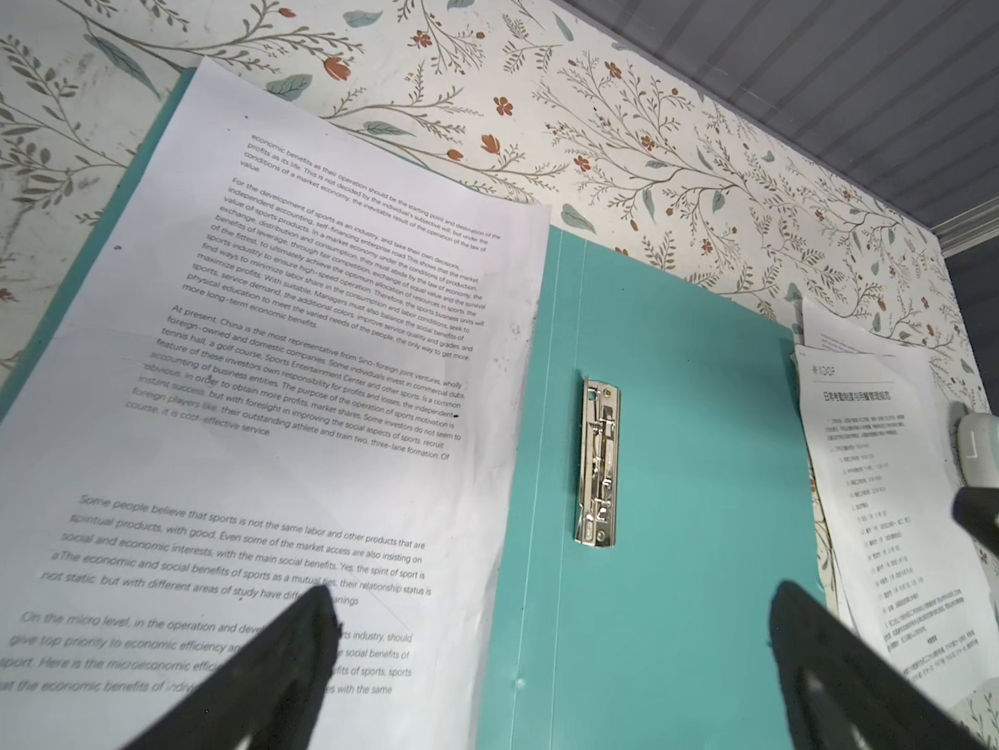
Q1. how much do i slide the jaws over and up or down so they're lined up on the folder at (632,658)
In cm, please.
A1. The move is 4.9 centimetres right and 17.5 centimetres down.

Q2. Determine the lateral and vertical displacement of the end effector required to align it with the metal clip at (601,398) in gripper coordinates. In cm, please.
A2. Aligning the claw with the metal clip at (601,398) in gripper coordinates takes 3.7 centimetres right and 7.1 centimetres down.

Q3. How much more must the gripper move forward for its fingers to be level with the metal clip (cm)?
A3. 19.5 centimetres forward.

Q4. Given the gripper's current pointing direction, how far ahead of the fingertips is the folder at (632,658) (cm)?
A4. Approximately 9.5 centimetres.

